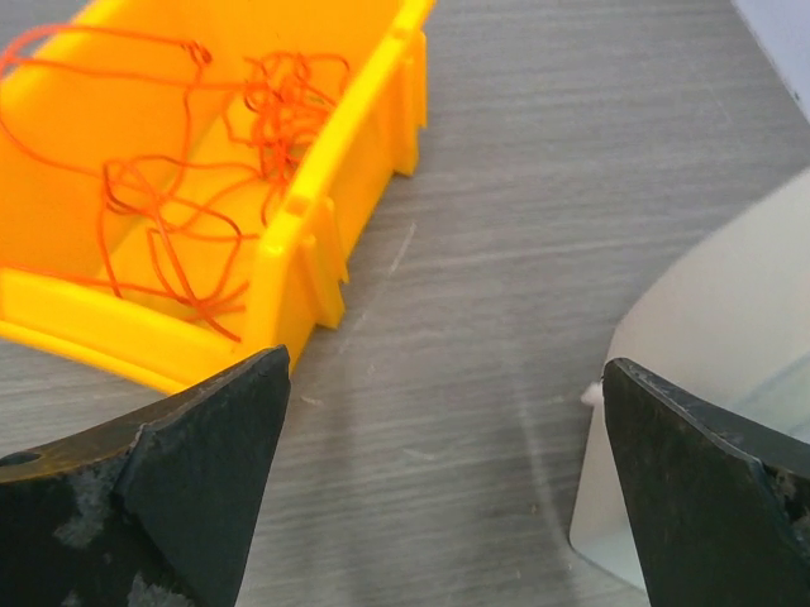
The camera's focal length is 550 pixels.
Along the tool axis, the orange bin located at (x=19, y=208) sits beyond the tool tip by seven centimetres.
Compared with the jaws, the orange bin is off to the left.
